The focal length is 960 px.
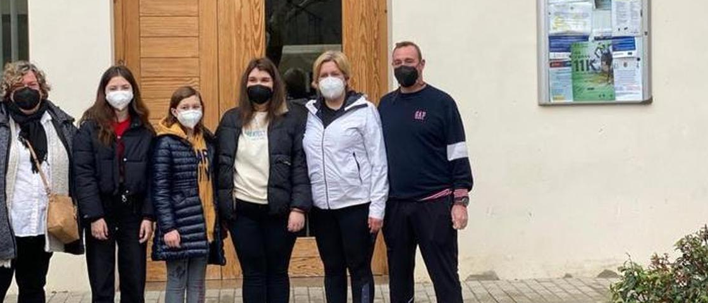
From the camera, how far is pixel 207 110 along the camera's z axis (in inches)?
325

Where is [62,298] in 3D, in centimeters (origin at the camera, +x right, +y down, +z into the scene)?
(-238, 120, 779)

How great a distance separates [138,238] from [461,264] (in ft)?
10.8

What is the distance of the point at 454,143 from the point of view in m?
6.07

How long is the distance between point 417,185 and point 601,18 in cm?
303

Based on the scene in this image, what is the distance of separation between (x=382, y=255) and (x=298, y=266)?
0.75 meters

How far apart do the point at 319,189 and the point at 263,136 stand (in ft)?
1.54

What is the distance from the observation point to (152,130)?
233 inches

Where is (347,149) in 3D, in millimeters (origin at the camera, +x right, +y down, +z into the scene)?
(-37, -12, 5840)

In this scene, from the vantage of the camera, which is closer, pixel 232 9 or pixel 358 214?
pixel 358 214

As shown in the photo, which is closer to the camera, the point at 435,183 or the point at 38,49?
the point at 435,183

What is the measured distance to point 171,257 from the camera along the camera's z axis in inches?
230

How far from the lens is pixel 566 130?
27.0 feet

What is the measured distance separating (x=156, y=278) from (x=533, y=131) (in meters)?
3.51

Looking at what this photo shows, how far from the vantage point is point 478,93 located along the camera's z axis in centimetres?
814

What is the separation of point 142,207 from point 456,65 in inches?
130

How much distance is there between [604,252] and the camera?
832 cm

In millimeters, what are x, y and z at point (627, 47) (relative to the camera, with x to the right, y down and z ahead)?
(2329, -888, 8206)

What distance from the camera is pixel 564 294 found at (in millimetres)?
7685

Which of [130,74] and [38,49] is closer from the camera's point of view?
[130,74]

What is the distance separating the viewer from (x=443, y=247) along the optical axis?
6133 mm
